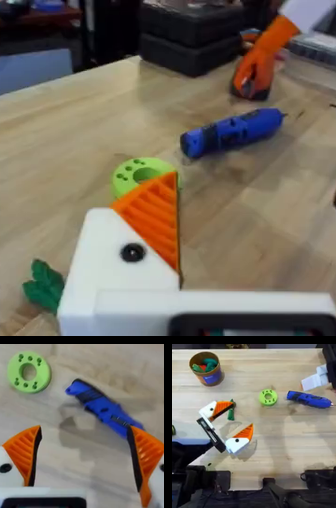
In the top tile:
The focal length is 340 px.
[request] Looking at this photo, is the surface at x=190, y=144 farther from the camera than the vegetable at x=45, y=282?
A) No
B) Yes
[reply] B
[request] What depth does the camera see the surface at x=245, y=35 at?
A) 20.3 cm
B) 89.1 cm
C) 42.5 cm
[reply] B
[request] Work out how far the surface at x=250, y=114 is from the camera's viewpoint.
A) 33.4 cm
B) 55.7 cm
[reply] B
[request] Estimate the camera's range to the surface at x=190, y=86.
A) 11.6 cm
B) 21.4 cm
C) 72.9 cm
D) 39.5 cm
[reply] C
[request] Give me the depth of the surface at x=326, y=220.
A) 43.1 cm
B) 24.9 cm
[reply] A
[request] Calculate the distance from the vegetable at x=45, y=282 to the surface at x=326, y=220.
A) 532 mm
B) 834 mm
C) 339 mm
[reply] C
